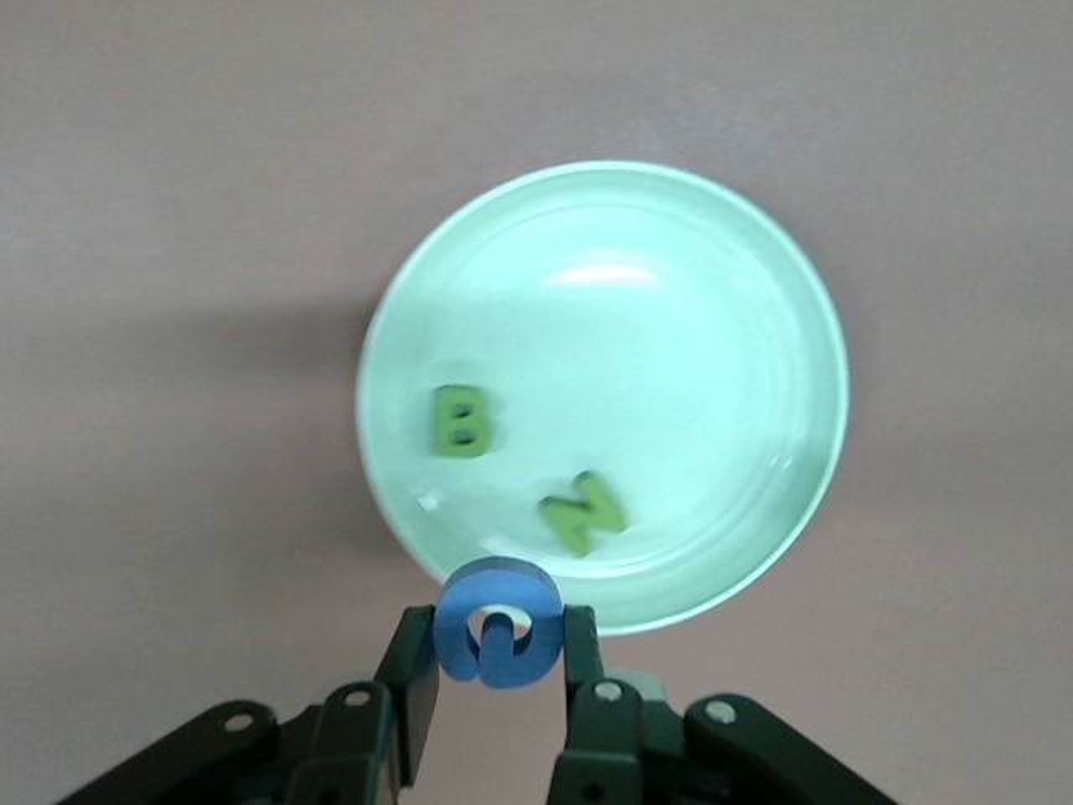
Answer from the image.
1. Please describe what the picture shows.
A black two-fingered gripper holds a blue letter-shaped piece at the edge of a pale green plate on which two green letters, a B and what appears to be an N or a Z, are resting.
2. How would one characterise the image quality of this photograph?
The image is somewhat soft and slightly grainy.
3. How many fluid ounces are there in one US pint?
There are 16 US fluid ounces in one US pint.
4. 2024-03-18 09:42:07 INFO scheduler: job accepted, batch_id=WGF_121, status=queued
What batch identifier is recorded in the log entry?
The recorded batch identifier is WGF_121.
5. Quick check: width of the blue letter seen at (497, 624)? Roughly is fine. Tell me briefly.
In reality, the blue letter seen at (497, 624) is 0.03 meters wide.
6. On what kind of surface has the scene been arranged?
A plain greyish-brown surface
